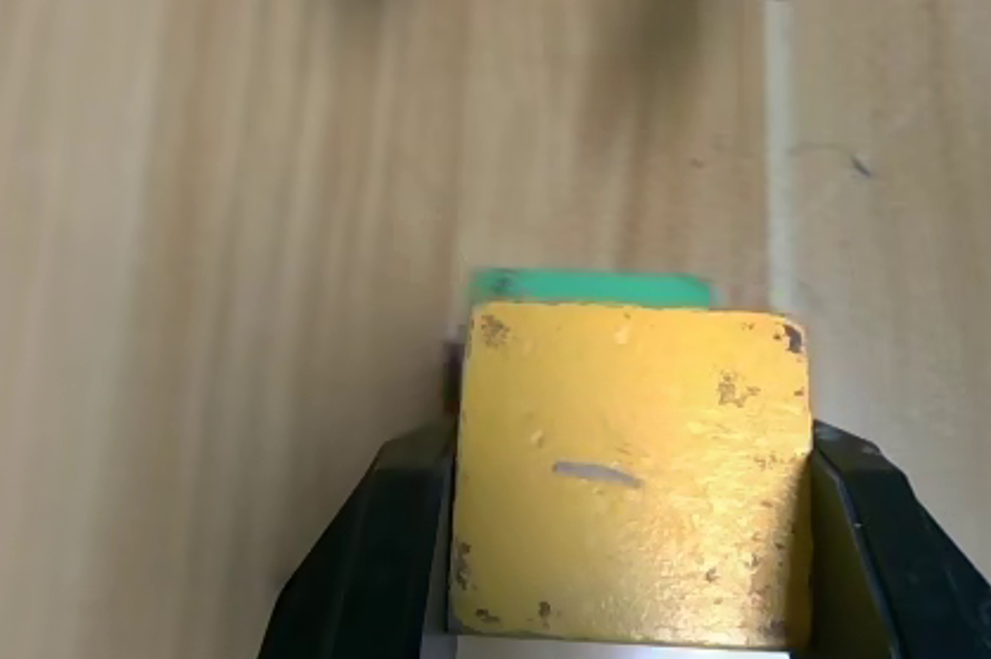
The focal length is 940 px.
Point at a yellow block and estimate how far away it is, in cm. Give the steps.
Position in the image: (634, 442)
Endpoints: (458, 466), (806, 482)
Span in pixels = √((806 − 458)² + (482 − 466)²) = 348 px
True span ≈ 4.0 cm
Depth = focal length × true span ÷ span in pixels = 940 × 4.0 ÷ 348 = 10.8 cm
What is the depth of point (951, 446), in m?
0.226
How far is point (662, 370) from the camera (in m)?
0.110
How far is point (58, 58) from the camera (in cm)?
24.3
